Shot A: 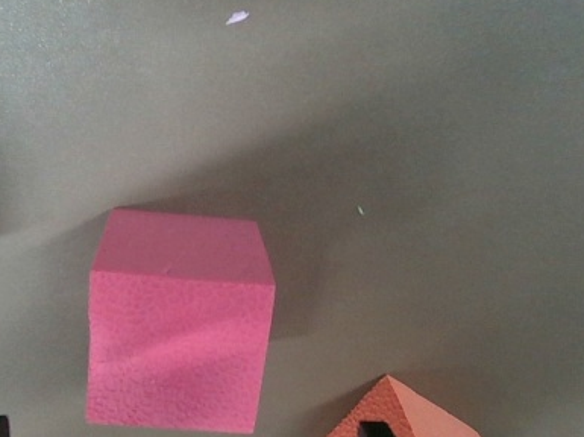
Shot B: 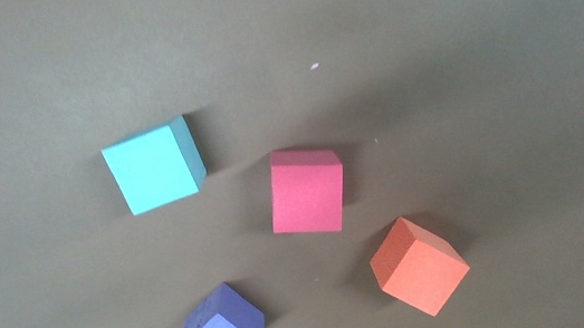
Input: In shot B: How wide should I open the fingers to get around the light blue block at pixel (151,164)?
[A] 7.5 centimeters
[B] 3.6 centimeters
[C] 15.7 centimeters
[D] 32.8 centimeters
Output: [A] 7.5 centimeters
